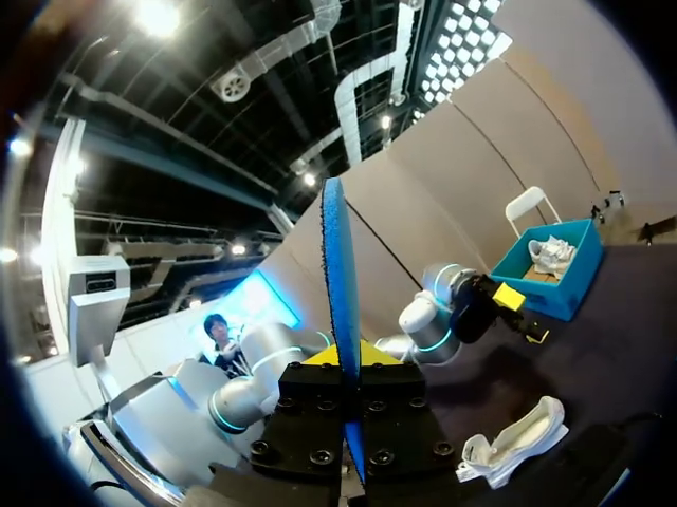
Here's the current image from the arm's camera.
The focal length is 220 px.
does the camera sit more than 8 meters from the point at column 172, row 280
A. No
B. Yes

A

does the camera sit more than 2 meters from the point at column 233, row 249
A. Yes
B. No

A

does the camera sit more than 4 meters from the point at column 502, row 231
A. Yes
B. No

B

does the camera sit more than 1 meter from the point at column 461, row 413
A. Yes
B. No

B

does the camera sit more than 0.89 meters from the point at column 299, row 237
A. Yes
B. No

A

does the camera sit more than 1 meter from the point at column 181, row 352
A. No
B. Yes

B

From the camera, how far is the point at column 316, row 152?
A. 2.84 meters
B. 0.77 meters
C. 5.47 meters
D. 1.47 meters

C

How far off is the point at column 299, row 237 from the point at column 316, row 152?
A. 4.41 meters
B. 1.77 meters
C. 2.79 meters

A

